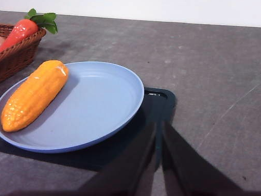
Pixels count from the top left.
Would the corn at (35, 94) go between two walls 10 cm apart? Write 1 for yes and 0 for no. 1
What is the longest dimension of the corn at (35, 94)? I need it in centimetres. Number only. 12.8
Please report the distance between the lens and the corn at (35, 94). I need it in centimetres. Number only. 30.8
